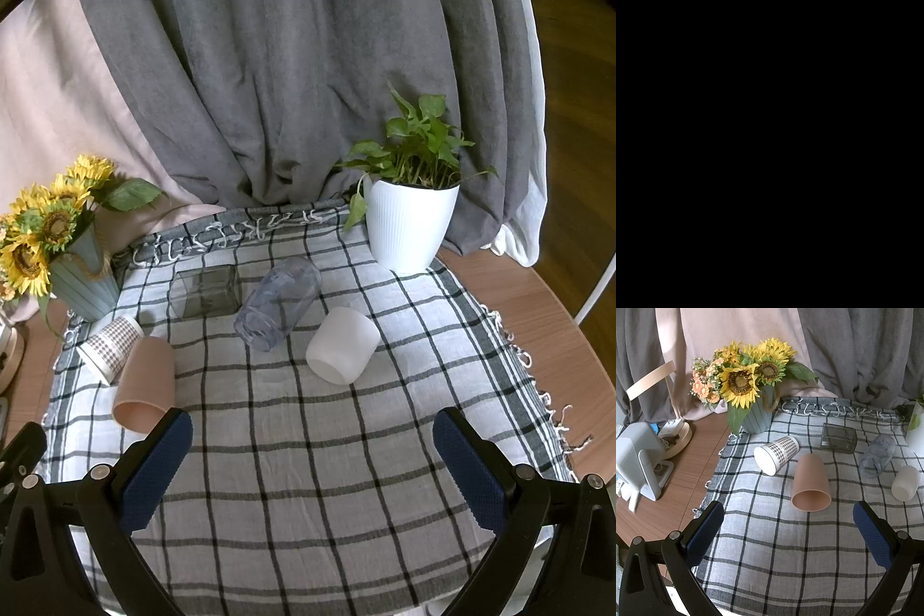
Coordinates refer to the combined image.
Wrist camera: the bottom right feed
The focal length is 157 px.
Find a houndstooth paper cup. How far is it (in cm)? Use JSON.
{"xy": [776, 454], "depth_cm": 33.4}
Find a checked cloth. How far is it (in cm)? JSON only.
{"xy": [780, 552], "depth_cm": 24.9}
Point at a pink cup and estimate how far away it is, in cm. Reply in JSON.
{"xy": [810, 483], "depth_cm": 26.5}
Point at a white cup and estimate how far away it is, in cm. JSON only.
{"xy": [905, 483], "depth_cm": 26.7}
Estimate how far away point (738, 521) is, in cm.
29.1
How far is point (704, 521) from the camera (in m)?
0.077
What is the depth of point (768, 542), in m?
0.262
